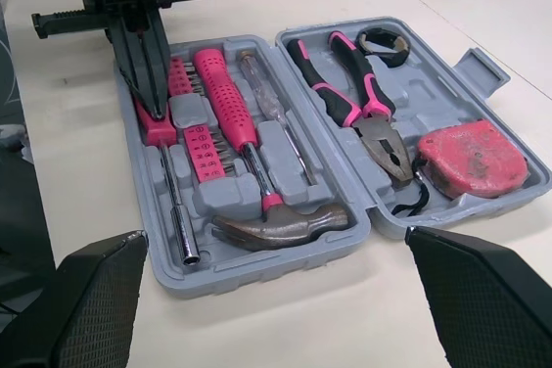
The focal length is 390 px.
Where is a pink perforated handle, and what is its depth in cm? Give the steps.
Position in the image: (237, 127)
Edge pixels: (212, 104), (239, 92)
Size in the image = √((239 - 212)² + (104 - 92)²) = 30 px
Actual size ≈ 2.1 cm
Distance = focal length × actual size / size in the image = 390 × 2.1 / 30 = 27.3 cm
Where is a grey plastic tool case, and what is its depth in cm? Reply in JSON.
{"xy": [436, 96], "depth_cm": 28.9}
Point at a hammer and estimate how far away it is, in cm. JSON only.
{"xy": [283, 227], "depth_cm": 21.1}
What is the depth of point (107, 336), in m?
0.07
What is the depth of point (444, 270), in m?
0.08
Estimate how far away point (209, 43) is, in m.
0.30
